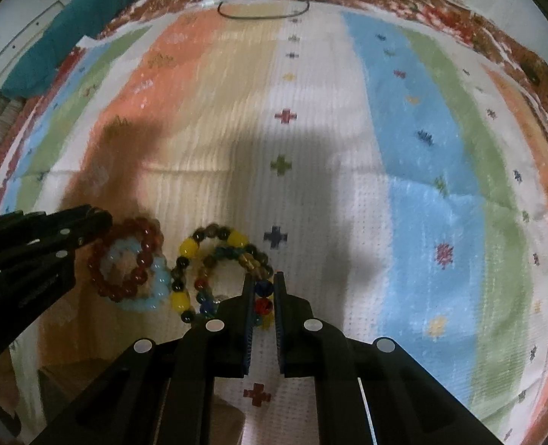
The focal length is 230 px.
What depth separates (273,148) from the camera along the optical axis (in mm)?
184

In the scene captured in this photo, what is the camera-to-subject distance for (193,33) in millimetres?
264

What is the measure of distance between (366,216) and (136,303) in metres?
0.181

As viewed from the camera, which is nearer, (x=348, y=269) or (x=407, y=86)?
(x=348, y=269)

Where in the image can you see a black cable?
[264,18]

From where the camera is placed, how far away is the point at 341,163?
17.4 centimetres

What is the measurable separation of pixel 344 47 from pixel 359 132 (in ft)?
0.542

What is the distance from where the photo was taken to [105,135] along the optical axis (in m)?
0.201

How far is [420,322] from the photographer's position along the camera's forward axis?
135mm

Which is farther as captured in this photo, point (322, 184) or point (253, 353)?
point (322, 184)

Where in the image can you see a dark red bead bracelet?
(147, 236)

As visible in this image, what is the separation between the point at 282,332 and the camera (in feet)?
0.245

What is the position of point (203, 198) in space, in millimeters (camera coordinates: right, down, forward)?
(-54, -19, 173)

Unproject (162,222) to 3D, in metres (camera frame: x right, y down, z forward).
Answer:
(-0.087, 0.000, 0.169)

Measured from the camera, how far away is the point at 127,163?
189mm

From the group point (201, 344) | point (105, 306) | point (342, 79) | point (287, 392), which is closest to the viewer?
point (201, 344)

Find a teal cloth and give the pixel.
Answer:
[67,31]

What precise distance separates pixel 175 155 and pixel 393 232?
19.0 centimetres

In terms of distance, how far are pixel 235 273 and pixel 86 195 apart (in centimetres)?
17.6

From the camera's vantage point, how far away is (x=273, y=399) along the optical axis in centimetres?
12.4

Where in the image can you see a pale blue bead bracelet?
(156,281)
